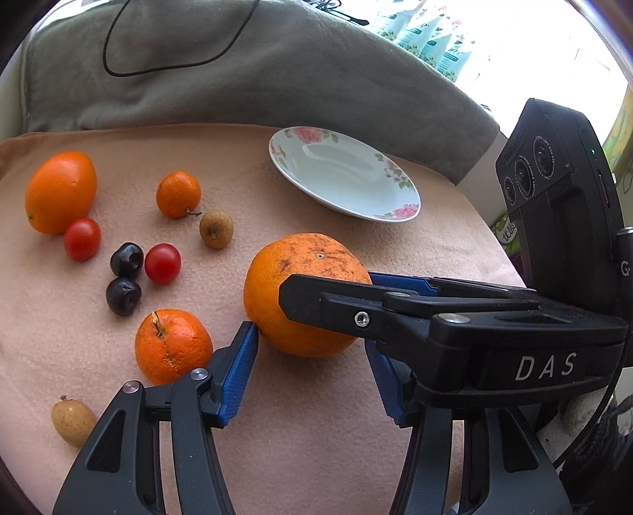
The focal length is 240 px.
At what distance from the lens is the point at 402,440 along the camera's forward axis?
11.7 cm

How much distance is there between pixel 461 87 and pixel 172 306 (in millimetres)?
692

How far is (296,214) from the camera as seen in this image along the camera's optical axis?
0.216 meters

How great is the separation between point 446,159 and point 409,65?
0.220 metres

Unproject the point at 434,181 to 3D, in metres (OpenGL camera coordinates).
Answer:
(0.229, 0.152, -0.394)

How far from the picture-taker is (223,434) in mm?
94

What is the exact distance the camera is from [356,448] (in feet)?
0.355

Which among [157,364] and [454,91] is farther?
[454,91]

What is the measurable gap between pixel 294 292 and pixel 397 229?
19.8 cm

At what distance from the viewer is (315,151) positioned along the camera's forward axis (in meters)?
0.281

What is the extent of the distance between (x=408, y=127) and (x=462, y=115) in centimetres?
12.0

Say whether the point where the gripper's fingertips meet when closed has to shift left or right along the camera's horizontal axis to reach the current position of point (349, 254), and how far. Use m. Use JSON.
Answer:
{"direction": "right", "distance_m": 0.020}

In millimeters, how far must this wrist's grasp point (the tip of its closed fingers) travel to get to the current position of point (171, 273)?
91

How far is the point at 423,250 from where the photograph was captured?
24.9 centimetres

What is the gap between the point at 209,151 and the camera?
0.232 metres

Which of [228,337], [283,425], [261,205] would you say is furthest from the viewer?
[261,205]

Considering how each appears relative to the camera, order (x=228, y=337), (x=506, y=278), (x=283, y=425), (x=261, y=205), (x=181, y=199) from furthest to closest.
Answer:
(x=506, y=278) > (x=261, y=205) > (x=181, y=199) > (x=228, y=337) > (x=283, y=425)

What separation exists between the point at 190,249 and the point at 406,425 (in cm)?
16.4

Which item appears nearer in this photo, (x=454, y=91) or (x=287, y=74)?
(x=287, y=74)

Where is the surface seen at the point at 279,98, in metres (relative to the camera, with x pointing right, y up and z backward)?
(-0.039, 0.197, -0.243)

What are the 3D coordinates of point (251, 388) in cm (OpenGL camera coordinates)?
(-3.3, -6.7, -11.5)

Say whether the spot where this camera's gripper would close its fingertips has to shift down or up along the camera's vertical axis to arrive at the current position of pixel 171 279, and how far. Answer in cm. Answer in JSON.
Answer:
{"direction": "up", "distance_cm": 2.5}

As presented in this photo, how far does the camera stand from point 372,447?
0.111 meters

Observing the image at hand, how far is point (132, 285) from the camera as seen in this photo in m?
0.114

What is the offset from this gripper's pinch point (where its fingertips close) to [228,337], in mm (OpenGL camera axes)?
(-48, -8, 0)

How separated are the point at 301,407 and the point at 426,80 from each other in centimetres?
41.3
